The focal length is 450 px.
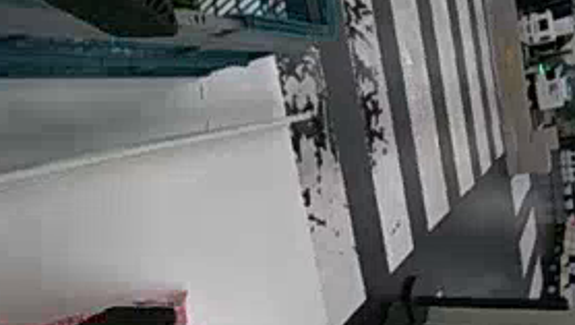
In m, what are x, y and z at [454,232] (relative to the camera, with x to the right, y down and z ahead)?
(1.391, 0.588, 3.588)

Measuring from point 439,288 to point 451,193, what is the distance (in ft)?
2.868

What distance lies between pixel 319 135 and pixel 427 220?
56.63 inches

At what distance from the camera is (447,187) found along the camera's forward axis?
356.6 cm

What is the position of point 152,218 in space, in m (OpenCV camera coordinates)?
(-0.115, 0.049, 0.407)

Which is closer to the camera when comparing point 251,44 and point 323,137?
point 251,44

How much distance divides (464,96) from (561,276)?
599.7cm

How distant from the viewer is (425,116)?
3.258 metres

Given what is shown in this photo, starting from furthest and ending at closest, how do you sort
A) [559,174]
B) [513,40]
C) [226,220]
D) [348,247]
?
1. [559,174]
2. [513,40]
3. [348,247]
4. [226,220]

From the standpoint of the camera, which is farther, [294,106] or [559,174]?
[559,174]

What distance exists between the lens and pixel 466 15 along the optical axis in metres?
4.733

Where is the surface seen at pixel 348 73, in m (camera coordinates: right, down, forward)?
(0.327, -0.469, 2.354)

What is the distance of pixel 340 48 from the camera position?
7.588 ft

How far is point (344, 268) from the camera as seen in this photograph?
6.905 ft

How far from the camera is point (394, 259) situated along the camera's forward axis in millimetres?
2576

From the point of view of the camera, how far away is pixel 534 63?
8088mm

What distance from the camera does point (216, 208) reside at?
18.41 inches

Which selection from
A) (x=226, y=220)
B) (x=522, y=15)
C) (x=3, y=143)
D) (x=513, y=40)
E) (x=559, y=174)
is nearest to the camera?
(x=3, y=143)

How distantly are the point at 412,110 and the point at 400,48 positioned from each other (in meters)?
0.435

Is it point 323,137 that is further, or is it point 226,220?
point 323,137

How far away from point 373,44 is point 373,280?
1372mm

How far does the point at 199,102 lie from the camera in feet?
1.534

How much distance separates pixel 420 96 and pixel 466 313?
5.136 feet
